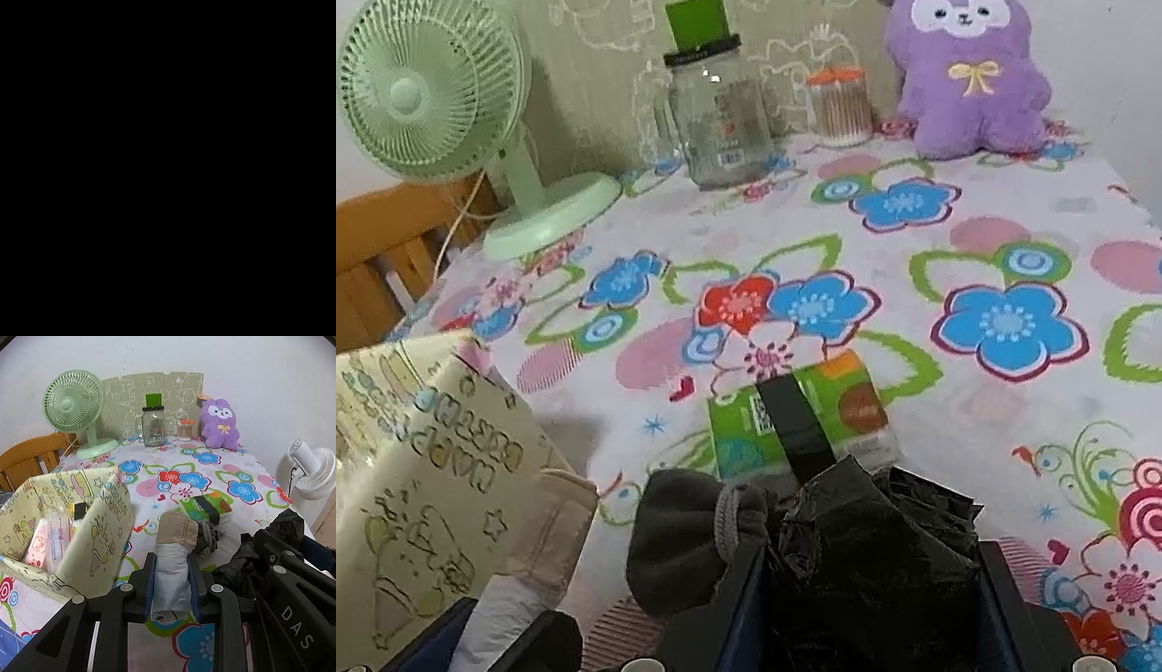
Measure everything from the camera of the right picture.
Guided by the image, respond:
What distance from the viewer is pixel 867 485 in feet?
0.332

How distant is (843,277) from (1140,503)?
226 mm

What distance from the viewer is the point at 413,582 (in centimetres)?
17.6

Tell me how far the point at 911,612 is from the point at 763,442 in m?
0.142

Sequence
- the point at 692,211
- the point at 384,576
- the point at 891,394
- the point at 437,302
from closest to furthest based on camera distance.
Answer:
the point at 384,576 → the point at 891,394 → the point at 692,211 → the point at 437,302

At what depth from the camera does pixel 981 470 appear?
0.218 meters

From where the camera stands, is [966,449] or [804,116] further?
[804,116]

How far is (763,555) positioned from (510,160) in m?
0.599

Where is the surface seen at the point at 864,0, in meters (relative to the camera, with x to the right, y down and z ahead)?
(0.103, -0.359, 0.548)

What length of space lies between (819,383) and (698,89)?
360 mm

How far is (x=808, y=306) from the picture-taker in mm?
348

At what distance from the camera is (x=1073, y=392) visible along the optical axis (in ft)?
0.772

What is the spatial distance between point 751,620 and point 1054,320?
0.815ft

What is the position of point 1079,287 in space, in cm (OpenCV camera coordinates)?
(18.3, -3.2, 29.4)

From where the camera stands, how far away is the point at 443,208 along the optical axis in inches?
29.16

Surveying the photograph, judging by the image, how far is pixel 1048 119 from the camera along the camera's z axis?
517 mm

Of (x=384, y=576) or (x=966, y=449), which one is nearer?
(x=384, y=576)

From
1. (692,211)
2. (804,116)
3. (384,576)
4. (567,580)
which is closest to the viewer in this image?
(567,580)

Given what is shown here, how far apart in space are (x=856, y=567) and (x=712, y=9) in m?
0.506

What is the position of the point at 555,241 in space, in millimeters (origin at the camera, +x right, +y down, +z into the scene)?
(-202, -100, 587)

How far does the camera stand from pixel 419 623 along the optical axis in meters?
0.174

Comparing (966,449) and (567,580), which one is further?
(966,449)

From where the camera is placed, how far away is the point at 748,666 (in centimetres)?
9.1
